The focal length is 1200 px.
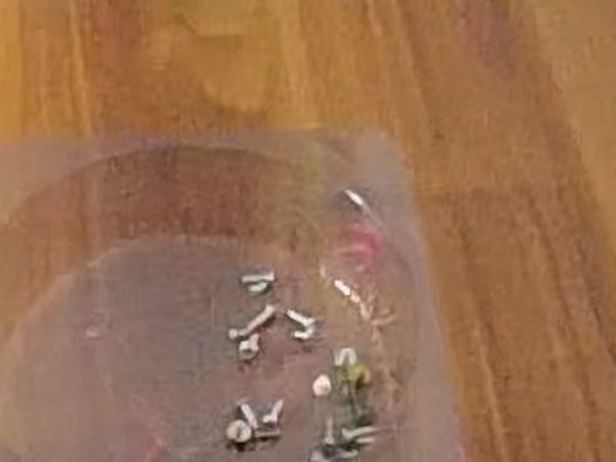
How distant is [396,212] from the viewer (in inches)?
18.93

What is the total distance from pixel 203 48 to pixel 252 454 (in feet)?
0.700

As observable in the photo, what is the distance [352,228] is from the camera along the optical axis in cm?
47.7

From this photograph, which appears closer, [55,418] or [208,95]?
[55,418]

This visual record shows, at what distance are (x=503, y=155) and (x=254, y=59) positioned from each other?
0.393ft

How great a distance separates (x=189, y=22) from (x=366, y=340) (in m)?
0.191

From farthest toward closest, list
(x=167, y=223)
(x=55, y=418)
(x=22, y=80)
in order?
(x=22, y=80) → (x=167, y=223) → (x=55, y=418)

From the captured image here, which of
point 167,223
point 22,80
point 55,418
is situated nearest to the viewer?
point 55,418

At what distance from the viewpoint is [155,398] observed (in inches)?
16.82

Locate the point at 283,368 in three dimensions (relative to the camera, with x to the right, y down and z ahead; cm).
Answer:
(-0.9, 5.0, 43.6)

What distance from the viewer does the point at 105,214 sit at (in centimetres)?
46.6

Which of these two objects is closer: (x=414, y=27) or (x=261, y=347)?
(x=261, y=347)

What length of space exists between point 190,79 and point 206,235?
10.0 centimetres

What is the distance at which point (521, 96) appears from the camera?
0.546 meters

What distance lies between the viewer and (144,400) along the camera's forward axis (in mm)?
426

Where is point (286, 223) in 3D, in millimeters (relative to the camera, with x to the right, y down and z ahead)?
(-8, -3, 475)

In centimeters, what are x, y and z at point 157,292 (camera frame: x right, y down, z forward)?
(-5.8, 2.4, 45.8)

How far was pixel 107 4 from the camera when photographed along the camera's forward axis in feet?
1.822

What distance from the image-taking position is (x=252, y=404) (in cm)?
42.1

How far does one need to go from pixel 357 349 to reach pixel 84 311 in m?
0.104

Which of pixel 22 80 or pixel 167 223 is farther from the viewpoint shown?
pixel 22 80

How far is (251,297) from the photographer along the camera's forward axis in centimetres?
45.4

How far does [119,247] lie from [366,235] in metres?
0.097
